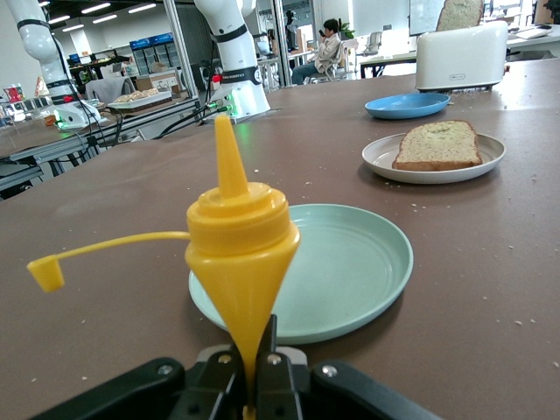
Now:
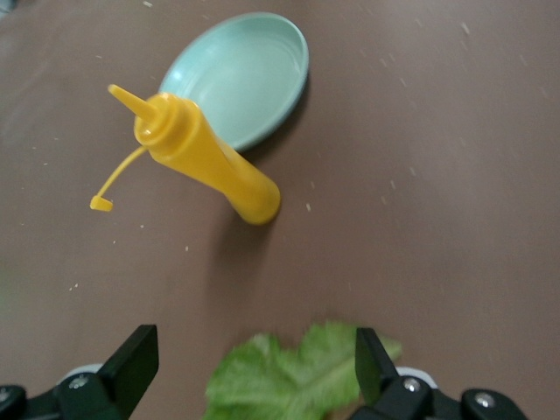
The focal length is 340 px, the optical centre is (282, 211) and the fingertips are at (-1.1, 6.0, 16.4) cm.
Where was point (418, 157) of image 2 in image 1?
out of view
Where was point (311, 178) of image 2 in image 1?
out of view
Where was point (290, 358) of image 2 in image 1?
out of view
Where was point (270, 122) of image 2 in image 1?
[335, 325]
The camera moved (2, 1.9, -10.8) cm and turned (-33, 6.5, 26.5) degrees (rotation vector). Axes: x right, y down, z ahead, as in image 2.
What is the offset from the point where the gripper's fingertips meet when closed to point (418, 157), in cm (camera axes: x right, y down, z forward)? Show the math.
In image 1: out of view, so can't triangulate
Estimated depth ≈ 29.1 cm
Right of the camera ≈ 11.8 cm
Down from the camera ≈ -4.6 cm
From the fingertips = (right, down, depth) - fingertips = (11.8, -4.6, 29.1) - (-1.1, 6.0, 16.4) = (12.9, -10.6, 12.7) cm
Between the fingers? no
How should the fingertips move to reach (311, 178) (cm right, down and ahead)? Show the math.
In image 1: out of view, so can't triangulate
Estimated depth ≈ 32.4 cm
Right of the camera = (x - centre x) · depth / focal length = (311 - 282) · 32.4 / 340 = 2.8 cm
Down from the camera = (y - centre y) · depth / focal length = (178 - 211) · 32.4 / 340 = -3.1 cm
From the fingertips = (right, down, depth) - fingertips = (2.8, -3.1, 32.4) - (-1.1, 6.0, 16.4) = (3.9, -9.1, 16.0) cm
Between the fingers? no
